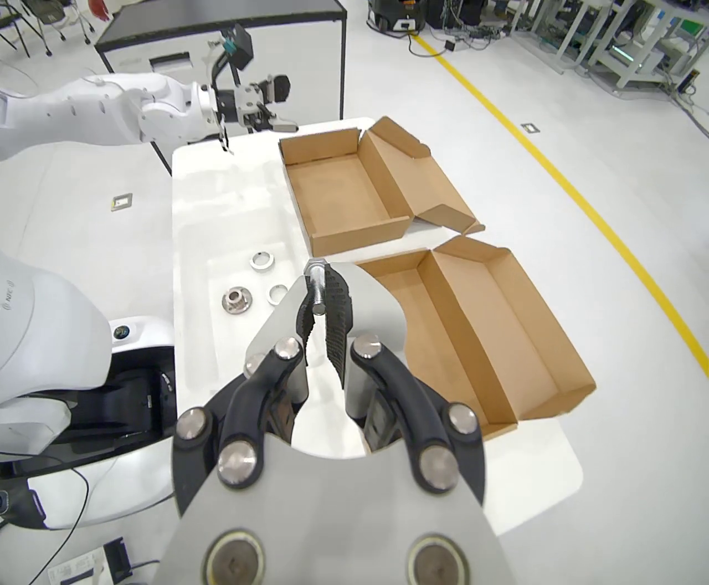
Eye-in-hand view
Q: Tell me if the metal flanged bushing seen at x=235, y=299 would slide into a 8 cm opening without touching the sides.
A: Yes.
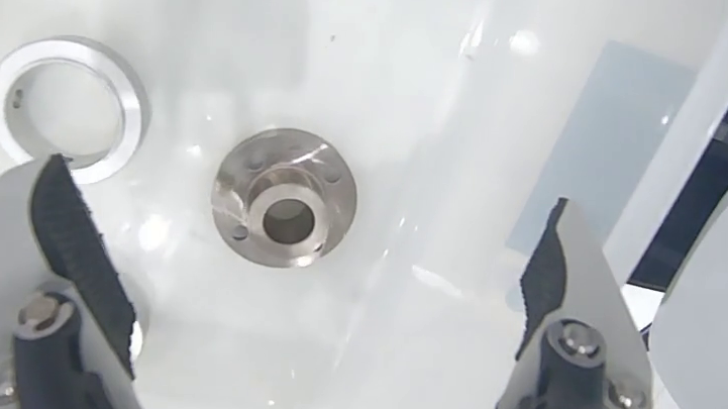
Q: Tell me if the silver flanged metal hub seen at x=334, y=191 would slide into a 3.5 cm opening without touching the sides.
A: No.
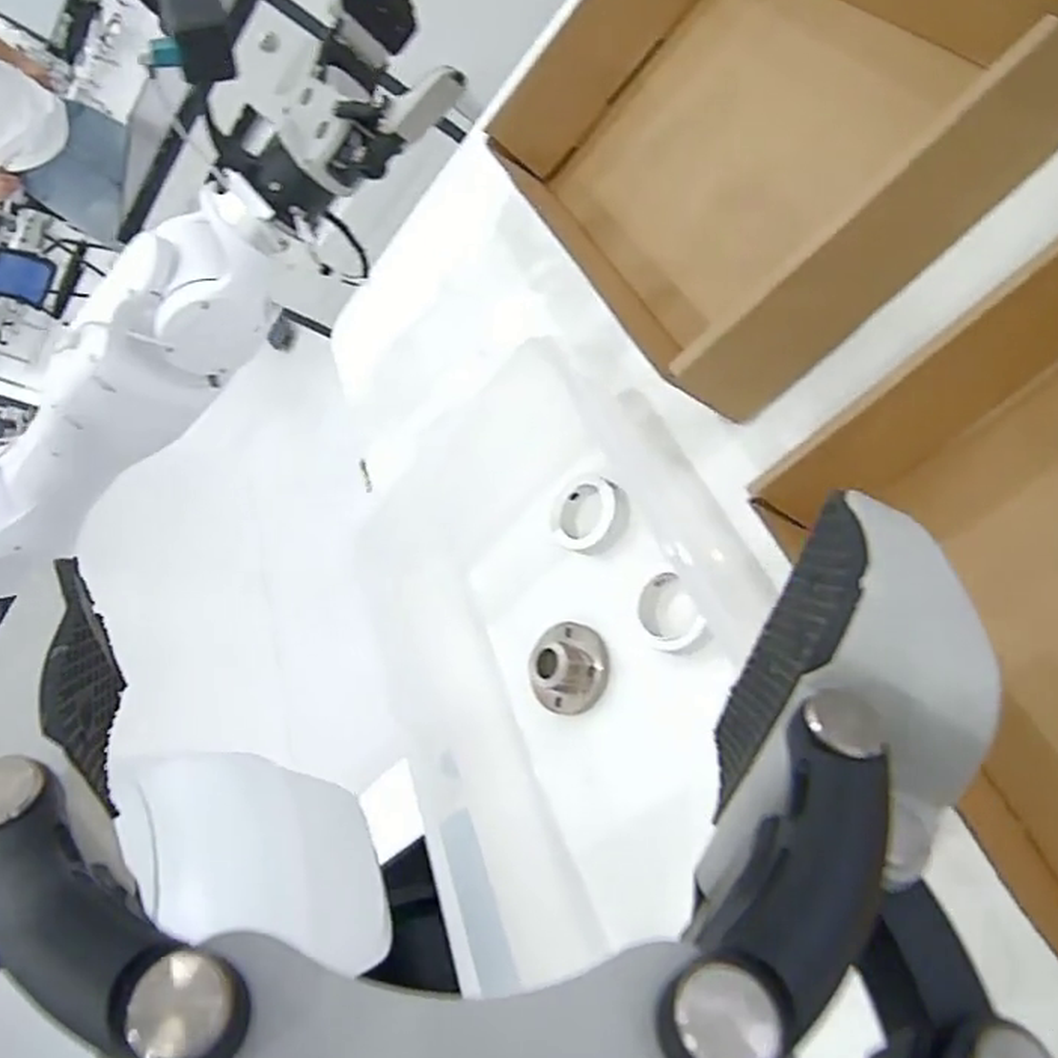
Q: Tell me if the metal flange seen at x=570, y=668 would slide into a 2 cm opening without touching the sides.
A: No.
